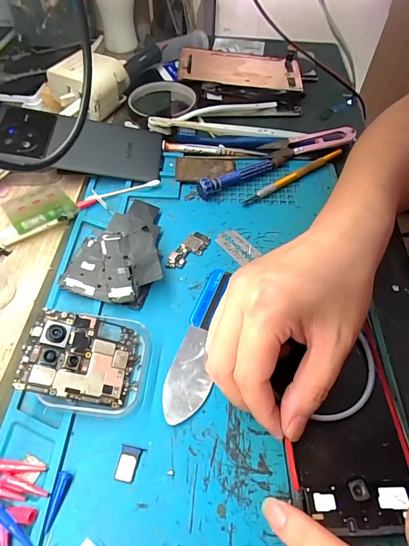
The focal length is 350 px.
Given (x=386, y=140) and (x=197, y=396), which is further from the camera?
(x=386, y=140)

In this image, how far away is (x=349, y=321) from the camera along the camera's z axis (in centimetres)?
19.5

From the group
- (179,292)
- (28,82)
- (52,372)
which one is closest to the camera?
(52,372)

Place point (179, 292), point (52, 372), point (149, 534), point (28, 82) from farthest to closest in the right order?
point (28, 82) → point (179, 292) → point (52, 372) → point (149, 534)

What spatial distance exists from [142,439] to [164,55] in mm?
476

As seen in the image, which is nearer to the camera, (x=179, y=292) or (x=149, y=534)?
(x=149, y=534)

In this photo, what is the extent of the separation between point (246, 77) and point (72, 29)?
254mm

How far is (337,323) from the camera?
0.635ft

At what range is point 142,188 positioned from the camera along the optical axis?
341 mm

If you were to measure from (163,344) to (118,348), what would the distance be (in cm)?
3.1

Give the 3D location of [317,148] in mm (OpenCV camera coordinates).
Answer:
(118, -130, 371)

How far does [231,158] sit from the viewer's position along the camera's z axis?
37.3 cm

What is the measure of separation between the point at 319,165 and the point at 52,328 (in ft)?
0.975

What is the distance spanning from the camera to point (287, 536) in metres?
0.172

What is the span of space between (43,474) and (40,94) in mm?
417

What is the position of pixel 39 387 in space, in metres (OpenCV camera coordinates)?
(-0.097, 0.067, 0.208)

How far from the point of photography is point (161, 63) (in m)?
0.477

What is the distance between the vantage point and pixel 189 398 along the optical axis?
0.747 feet

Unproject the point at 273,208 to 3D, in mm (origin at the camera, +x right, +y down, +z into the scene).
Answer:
(66, -62, 337)

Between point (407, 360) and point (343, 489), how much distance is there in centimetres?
10.2

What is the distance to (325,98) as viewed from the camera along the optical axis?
17.60 inches

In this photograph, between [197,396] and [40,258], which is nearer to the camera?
[197,396]

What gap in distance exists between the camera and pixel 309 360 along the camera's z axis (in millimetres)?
199
